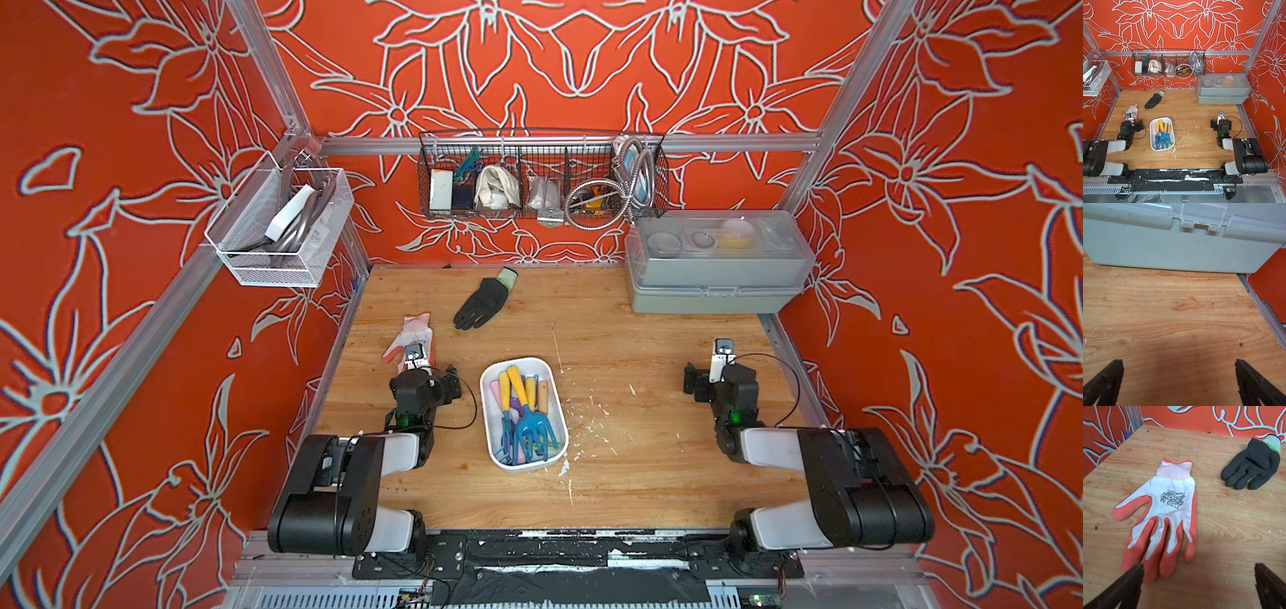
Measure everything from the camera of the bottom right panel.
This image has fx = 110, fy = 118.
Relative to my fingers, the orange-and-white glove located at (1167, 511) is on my left.
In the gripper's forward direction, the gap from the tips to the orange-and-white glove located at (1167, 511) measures 0.09 metres.
